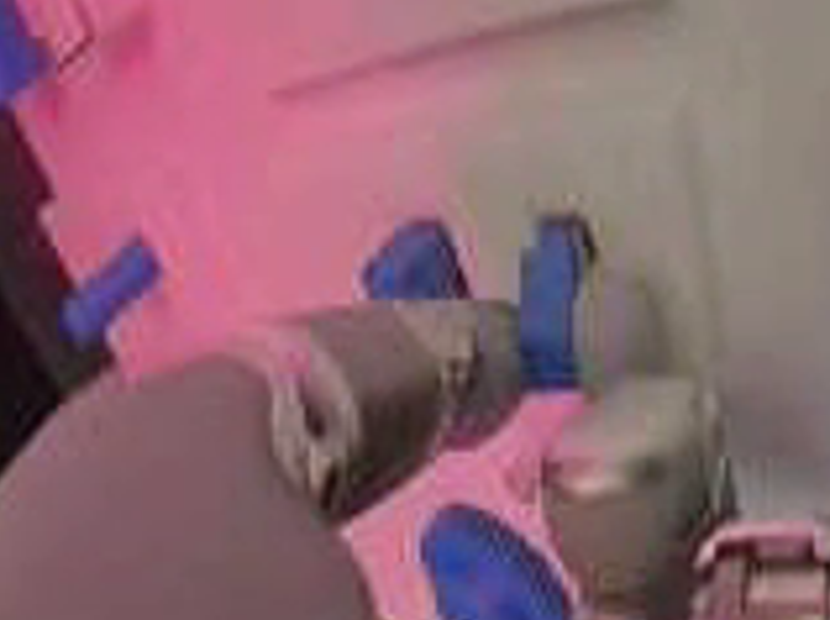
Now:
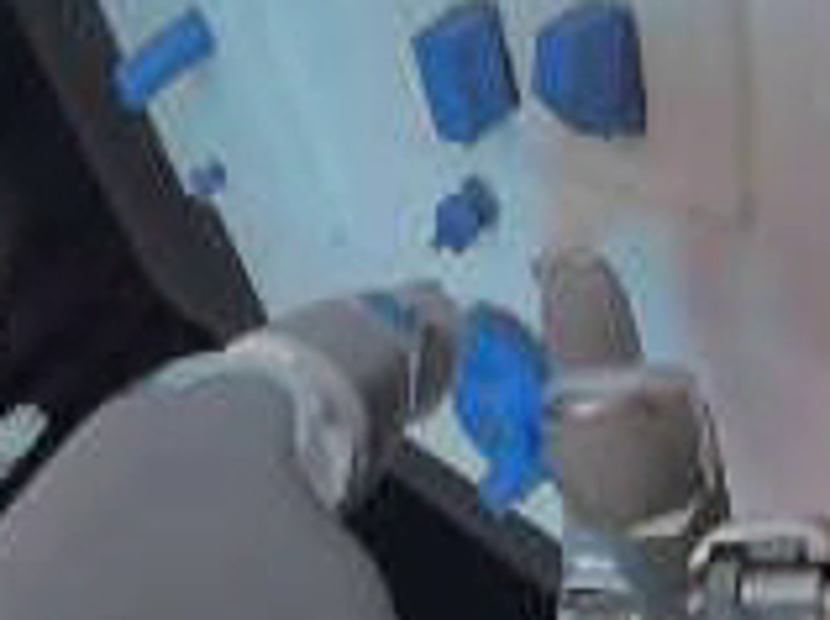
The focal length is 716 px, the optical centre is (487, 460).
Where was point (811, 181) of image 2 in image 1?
[788, 363]
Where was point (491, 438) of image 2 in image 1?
out of view
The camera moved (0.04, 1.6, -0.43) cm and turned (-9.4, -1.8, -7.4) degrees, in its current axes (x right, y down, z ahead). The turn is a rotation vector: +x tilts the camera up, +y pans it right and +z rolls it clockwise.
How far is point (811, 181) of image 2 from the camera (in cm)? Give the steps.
In image 1: (788, 363)
Lens distortion: too large to triangulate
Depth ≈ 12.7 cm
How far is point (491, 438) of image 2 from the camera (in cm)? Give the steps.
In image 1: out of view, so can't triangulate
Depth ≈ 26.2 cm
